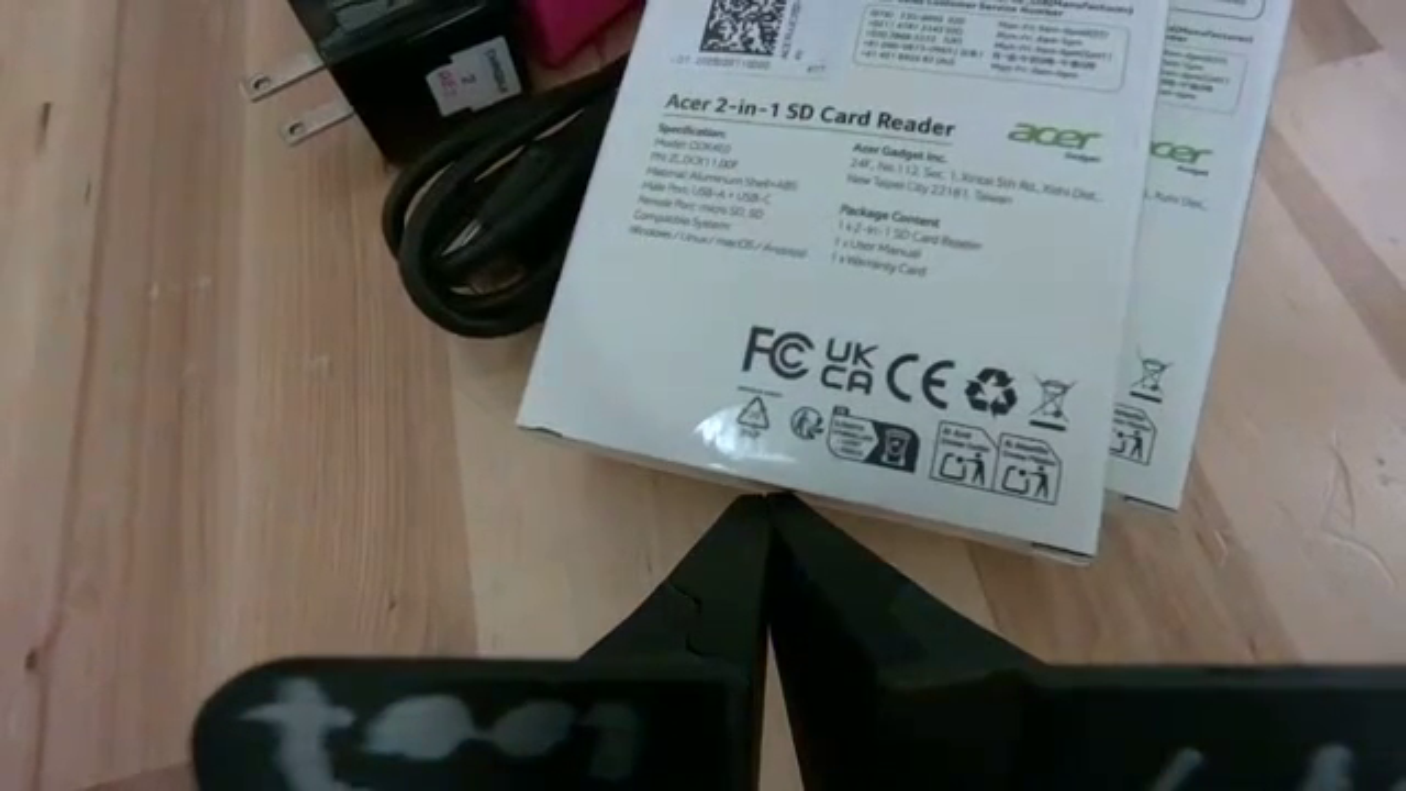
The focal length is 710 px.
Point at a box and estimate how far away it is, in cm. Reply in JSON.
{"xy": [831, 337], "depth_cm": 10.2}
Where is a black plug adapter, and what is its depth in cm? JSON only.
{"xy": [422, 58], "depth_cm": 14.3}
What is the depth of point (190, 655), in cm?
12.6
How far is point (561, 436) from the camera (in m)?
0.108
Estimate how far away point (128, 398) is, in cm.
14.6
